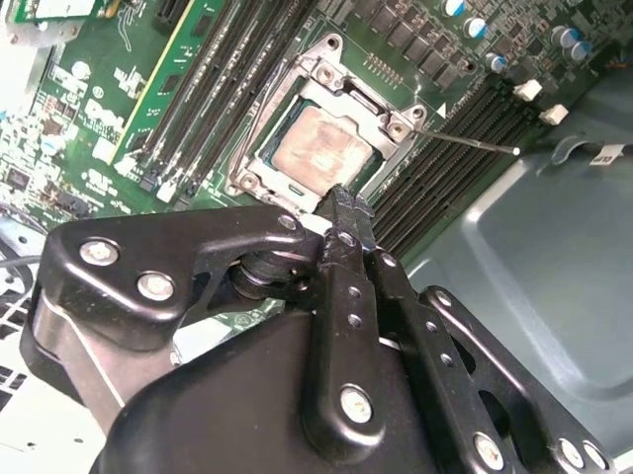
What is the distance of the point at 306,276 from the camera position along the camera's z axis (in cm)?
11.5

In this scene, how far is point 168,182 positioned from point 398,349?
161 mm

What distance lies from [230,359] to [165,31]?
0.17 m

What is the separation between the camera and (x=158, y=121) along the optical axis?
0.644 ft

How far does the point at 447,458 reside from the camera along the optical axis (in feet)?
0.21

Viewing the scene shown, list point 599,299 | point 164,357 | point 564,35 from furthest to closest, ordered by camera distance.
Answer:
1. point 564,35
2. point 599,299
3. point 164,357

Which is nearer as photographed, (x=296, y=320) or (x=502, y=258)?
(x=296, y=320)

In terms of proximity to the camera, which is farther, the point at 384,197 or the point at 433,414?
the point at 384,197

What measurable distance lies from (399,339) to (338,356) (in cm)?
2.9

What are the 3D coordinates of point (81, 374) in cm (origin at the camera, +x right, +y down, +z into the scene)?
(-3.9, 2.3, 6.5)

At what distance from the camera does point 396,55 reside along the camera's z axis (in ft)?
0.62

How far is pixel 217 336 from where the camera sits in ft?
1.00

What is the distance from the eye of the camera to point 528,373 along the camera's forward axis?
10.2 cm

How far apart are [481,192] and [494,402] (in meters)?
0.16

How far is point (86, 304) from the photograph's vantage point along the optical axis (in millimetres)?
65

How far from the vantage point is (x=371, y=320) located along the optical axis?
0.281 ft

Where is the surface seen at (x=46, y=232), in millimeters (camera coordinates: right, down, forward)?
(-165, -2, 239)

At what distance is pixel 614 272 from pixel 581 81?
0.11 meters

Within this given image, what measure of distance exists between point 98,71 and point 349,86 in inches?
4.89

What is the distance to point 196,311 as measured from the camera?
0.09 m

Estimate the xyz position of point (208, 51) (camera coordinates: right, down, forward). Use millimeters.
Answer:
(-51, -87, 185)

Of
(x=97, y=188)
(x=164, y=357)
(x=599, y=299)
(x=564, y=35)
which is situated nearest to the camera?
(x=164, y=357)

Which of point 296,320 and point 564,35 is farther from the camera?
point 564,35
